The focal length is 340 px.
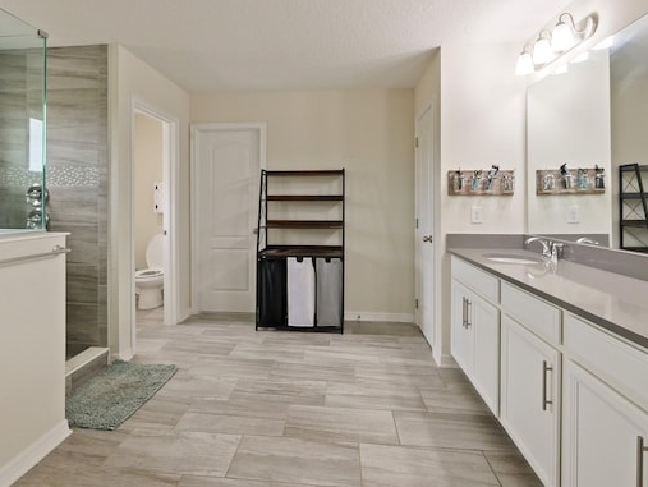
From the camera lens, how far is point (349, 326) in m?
3.54

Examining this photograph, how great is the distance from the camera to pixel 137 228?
4332mm

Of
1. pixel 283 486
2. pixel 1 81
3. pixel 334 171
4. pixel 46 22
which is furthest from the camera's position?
pixel 334 171

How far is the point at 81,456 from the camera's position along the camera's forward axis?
1652 mm

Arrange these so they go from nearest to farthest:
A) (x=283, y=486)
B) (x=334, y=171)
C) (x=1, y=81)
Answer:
(x=283, y=486) < (x=1, y=81) < (x=334, y=171)

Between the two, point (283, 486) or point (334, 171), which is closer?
point (283, 486)

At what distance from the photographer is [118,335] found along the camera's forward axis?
8.57 feet

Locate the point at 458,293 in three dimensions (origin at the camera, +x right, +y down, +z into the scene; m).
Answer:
(0.95, 0.34, 2.47)

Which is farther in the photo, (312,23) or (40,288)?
(312,23)

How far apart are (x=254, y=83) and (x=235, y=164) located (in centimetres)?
89

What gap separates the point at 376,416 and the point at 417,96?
2.89m

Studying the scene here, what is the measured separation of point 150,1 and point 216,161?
6.24 feet

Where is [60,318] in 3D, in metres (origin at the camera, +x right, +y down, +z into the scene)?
(-1.39, 0.39, 1.75)

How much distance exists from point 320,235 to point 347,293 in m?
0.69

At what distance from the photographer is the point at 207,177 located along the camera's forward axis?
3.74 metres

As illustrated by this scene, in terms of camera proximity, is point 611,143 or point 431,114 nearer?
point 611,143

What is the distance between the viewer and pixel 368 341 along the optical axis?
316cm

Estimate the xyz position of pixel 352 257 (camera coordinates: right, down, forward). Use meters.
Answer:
(0.29, 0.13, 3.69)

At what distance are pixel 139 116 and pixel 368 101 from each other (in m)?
2.95

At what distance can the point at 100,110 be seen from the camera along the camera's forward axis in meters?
2.48

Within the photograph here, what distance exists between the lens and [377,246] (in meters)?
3.66

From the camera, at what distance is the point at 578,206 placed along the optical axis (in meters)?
2.08

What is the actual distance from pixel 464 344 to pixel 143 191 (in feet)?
13.3
